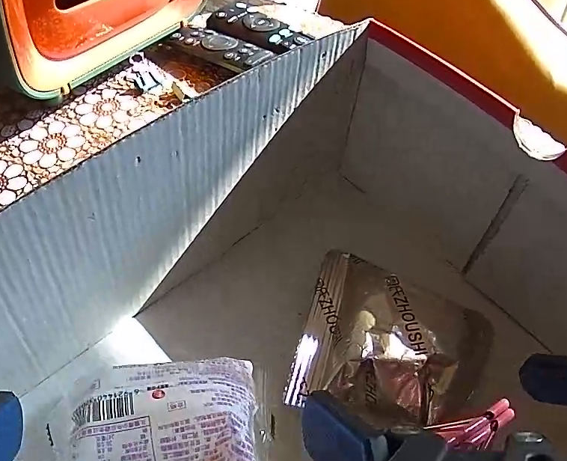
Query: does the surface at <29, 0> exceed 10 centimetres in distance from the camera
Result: Yes.
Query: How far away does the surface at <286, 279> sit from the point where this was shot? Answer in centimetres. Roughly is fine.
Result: It's roughly 29 centimetres from the lens.
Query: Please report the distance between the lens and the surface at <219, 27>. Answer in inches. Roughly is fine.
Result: Roughly 17 inches.
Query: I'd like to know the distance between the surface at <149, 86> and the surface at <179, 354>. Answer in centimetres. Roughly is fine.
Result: Somewhere around 22 centimetres.
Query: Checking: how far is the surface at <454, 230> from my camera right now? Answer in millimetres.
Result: Somewhere near 298 millimetres.
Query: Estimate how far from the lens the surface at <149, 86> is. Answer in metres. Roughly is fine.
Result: It's 0.39 metres away.
